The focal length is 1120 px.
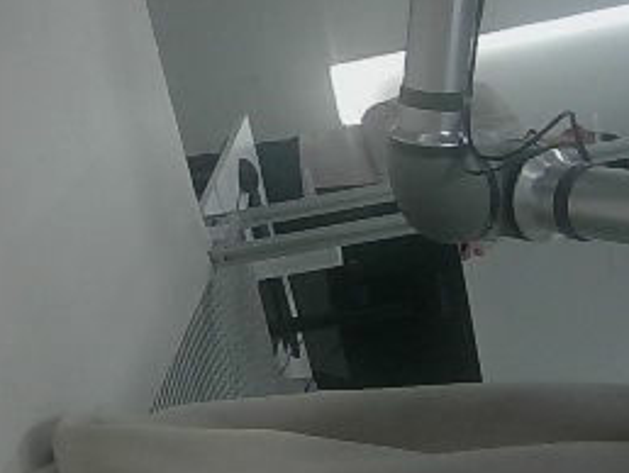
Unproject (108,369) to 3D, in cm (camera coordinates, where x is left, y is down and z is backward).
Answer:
(24.1, 15.5, -131.5)

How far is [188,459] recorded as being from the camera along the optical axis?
3.334 ft

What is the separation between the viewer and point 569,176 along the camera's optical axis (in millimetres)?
1323

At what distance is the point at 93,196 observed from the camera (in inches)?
53.89

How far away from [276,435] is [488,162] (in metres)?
0.45

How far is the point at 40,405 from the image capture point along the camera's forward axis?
1.11 meters

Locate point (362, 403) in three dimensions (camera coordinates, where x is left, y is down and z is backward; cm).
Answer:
(-4.6, 16.2, -111.3)

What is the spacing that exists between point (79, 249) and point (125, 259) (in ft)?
0.52

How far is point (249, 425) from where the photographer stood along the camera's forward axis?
110.0 centimetres

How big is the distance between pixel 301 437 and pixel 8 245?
1.122 feet

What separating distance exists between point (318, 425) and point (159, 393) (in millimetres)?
449

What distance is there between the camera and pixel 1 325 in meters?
1.05

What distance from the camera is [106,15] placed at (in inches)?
60.51

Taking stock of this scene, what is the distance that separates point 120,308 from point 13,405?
36.4 centimetres

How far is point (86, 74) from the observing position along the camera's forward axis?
55.64 inches

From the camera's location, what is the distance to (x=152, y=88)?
171.5 cm

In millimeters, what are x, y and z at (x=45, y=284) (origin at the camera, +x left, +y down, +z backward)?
(283, 50, -1174)

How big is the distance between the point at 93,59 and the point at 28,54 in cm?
22.5
